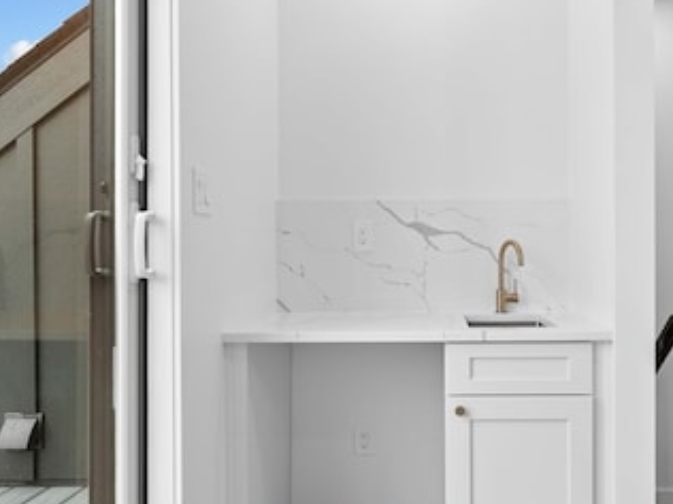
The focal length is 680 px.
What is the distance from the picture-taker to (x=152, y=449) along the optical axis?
5.65 feet

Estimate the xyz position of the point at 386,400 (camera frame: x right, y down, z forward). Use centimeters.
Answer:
(21, 59, 270)

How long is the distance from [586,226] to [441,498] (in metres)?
1.23

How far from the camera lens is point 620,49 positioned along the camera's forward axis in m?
1.89

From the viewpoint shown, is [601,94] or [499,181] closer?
[601,94]

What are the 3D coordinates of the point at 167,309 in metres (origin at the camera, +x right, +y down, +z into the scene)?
(-0.40, 0.14, 1.71)

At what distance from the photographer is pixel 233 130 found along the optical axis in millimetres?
2144

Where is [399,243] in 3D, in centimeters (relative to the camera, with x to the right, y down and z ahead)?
(26, -3, 270)

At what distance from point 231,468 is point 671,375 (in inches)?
98.7

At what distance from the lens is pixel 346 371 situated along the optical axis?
107 inches

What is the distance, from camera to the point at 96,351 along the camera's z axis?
1.60 m

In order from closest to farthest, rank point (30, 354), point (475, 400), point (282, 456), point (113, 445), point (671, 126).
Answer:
1. point (30, 354)
2. point (113, 445)
3. point (475, 400)
4. point (282, 456)
5. point (671, 126)

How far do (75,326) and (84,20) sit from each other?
2.15 ft

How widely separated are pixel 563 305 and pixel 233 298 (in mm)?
1260

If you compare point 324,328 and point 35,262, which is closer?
point 35,262

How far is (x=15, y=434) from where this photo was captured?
1320 mm

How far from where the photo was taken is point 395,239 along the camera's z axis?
2699 mm

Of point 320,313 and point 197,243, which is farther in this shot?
point 320,313

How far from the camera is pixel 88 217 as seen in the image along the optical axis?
5.11ft

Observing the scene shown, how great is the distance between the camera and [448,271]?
2.66 metres

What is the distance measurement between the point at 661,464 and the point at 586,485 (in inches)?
71.1

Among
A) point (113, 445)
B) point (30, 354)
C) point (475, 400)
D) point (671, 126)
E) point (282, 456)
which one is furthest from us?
point (671, 126)

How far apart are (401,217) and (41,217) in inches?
60.7
